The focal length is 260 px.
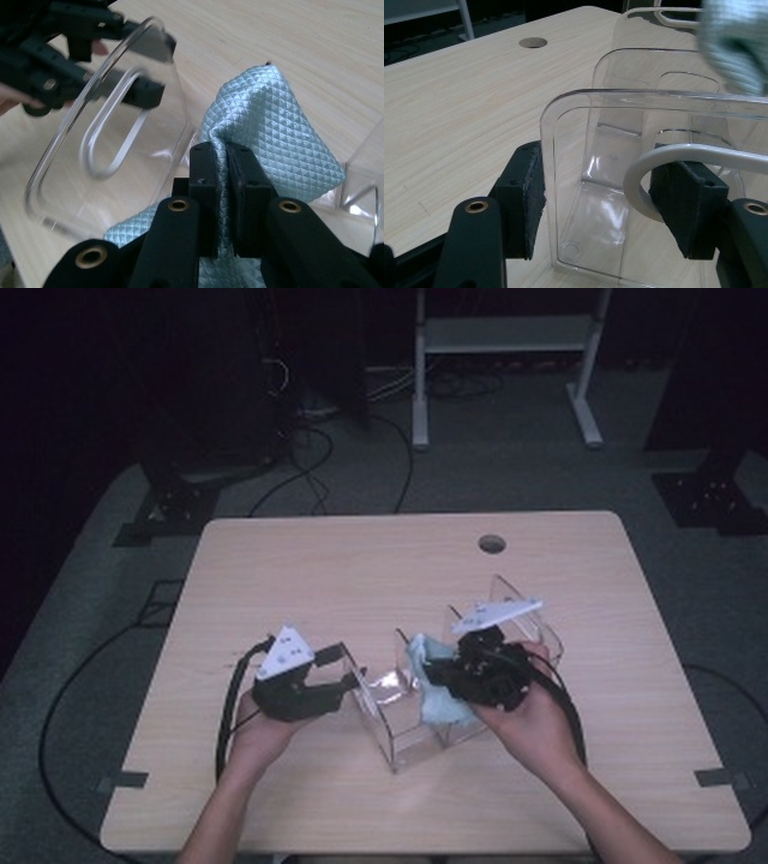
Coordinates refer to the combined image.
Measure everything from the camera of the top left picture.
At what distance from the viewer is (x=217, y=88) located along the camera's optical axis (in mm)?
320

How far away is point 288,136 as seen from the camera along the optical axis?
10.6 centimetres

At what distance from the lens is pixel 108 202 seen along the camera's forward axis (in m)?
0.264

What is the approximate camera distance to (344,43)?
32.7 cm

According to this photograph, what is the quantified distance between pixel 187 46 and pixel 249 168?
1.068 ft

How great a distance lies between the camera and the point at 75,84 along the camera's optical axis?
16.0 centimetres

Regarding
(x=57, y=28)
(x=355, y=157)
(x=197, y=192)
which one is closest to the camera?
(x=197, y=192)

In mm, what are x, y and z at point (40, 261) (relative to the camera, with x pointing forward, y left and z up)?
(243, 142, -110)

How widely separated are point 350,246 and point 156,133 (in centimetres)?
21.4

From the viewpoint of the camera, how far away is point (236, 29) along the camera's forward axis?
37.2cm

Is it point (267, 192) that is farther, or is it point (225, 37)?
point (225, 37)

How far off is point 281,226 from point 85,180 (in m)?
0.259

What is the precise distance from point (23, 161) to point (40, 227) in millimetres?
91

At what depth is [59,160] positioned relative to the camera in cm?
29.9

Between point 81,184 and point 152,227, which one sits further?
point 81,184

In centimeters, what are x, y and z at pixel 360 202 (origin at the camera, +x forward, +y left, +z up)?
(22.7, -14.8, -5.1)

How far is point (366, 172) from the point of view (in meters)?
0.239
